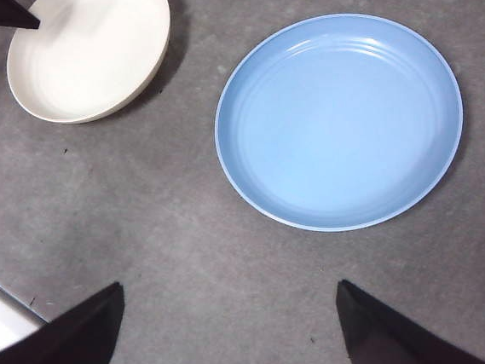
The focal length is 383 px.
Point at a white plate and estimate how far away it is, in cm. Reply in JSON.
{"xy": [86, 59], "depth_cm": 44.1}
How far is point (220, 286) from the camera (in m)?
0.331
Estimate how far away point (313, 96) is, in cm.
35.3
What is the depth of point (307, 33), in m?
0.359
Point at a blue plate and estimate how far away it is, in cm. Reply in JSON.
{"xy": [338, 117], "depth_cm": 34.2}
